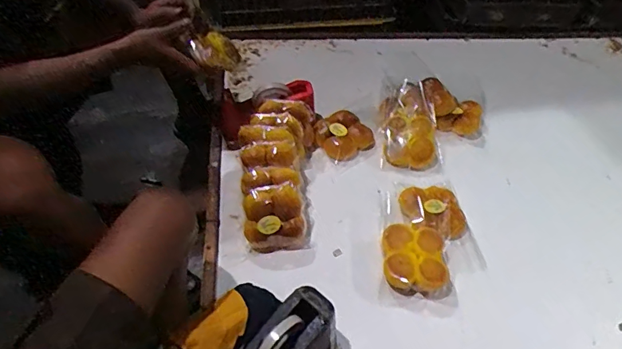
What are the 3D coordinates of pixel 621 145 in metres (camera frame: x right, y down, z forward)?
(0.699, -0.066, 1.015)

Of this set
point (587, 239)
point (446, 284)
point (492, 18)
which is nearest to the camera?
point (446, 284)

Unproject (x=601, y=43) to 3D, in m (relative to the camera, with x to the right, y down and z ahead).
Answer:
(0.850, -0.385, 1.322)

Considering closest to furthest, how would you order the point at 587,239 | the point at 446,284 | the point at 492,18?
the point at 446,284 → the point at 587,239 → the point at 492,18

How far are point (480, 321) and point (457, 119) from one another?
463 mm

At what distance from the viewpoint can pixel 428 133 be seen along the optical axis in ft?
3.04

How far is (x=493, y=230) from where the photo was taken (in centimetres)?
84.9

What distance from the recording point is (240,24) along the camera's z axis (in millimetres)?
1236

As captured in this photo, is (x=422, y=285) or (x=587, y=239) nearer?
(x=422, y=285)

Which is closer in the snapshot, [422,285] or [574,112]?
[422,285]

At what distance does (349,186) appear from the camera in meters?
0.92

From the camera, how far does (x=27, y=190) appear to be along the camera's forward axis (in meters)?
0.73

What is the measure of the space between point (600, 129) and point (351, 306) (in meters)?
0.77

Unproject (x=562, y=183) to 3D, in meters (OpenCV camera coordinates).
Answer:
(0.515, 0.019, 0.926)

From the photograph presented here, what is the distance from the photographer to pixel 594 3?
1.31m

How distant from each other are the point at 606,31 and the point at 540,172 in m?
0.71

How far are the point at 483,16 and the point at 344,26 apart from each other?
0.39m

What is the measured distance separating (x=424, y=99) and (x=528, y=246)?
1.196 feet

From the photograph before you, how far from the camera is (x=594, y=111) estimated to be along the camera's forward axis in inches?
43.22

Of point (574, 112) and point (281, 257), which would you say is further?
point (574, 112)

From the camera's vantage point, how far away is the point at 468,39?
1.28 metres

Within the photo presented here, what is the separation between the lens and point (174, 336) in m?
0.61

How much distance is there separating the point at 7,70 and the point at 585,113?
1295 mm
